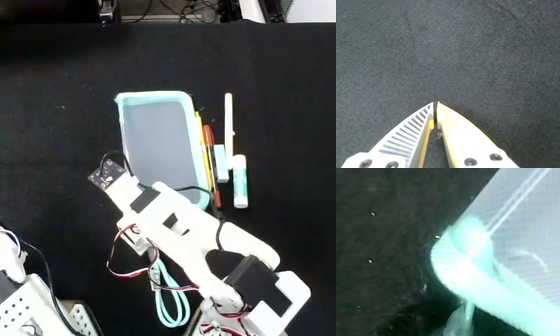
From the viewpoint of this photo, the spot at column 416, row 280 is 113 millimeters away.
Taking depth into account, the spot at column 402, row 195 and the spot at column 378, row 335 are 52 millimeters apart.
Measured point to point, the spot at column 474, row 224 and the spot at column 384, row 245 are 35 millimeters apart.
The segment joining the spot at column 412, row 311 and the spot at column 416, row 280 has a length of 16 millimeters.
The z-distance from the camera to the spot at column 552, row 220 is 104 millimeters.
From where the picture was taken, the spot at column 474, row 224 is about 104 millimeters away.
